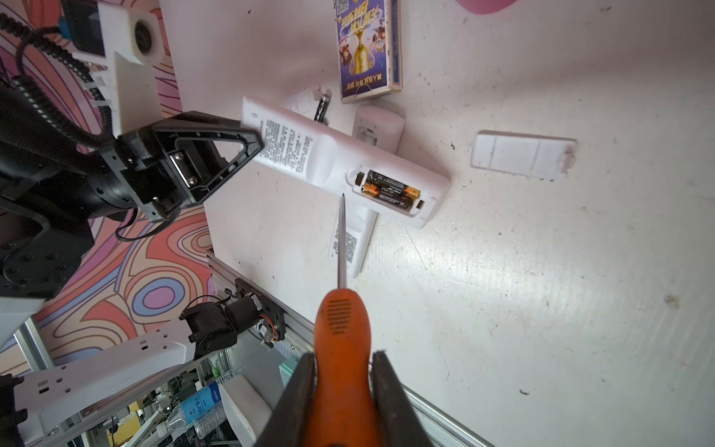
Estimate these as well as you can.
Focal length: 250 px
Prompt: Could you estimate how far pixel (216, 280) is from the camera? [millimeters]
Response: 747

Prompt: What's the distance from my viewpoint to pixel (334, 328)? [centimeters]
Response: 9.3

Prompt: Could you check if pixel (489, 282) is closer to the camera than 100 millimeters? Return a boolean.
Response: false

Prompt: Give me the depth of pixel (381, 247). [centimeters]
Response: 28.6

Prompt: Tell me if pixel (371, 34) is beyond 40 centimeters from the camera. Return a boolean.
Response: false

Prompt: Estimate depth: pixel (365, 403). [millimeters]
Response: 73

